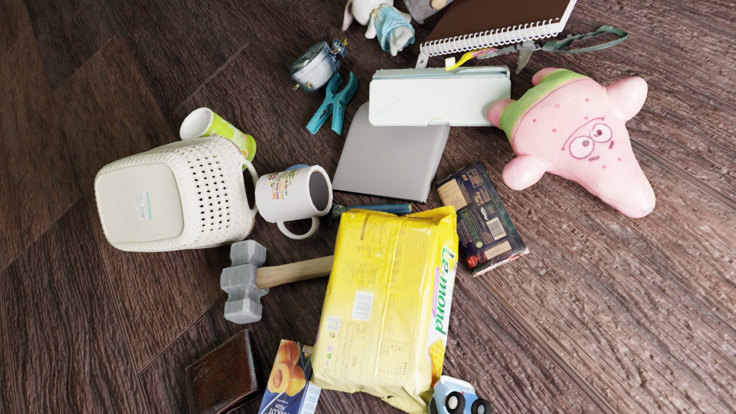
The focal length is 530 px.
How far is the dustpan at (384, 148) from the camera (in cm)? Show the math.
Opposite edges: (344, 143), (436, 170)
Physical span ≈ 14.9 cm
Apparent span = √((436 - 344)² + (170 - 143)²) = 96 px
Distance = focal length · physical span / apparent span = 530 · 14.9 / 96 = 82.3 cm
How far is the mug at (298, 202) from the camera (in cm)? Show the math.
Opposite edges: (255, 202), (332, 202)
Physical span ≈ 11.5 cm
Apparent span = 332 - 255 = 77 px
Distance = focal length · physical span / apparent span = 530 · 11.5 / 77 = 79.2 cm
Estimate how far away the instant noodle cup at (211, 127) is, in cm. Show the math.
Opposite edges: (181, 123), (256, 147)
Physical span ≈ 14.0 cm
Apparent span = √((256 - 181)² + (147 - 123)²) = 79 px
Distance = focal length · physical span / apparent span = 530 · 14.0 / 79 = 93.9 cm
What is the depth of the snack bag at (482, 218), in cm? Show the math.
Opposite edges: (453, 173), (502, 264)
Physical span ≈ 13.5 cm
Apparent span = √((502 - 453)² + (264 - 173)²) = 103 px
Distance = focal length · physical span / apparent span = 530 · 13.5 / 103 = 69.5 cm
